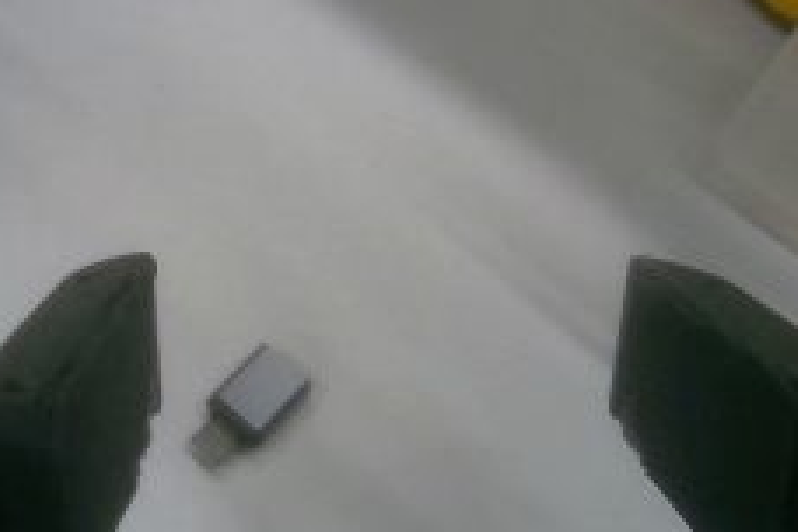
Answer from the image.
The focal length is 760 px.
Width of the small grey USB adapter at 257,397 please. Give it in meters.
0.014 m
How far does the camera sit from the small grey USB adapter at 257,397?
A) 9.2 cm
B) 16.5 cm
B
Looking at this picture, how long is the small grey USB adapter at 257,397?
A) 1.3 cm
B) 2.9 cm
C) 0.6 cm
B
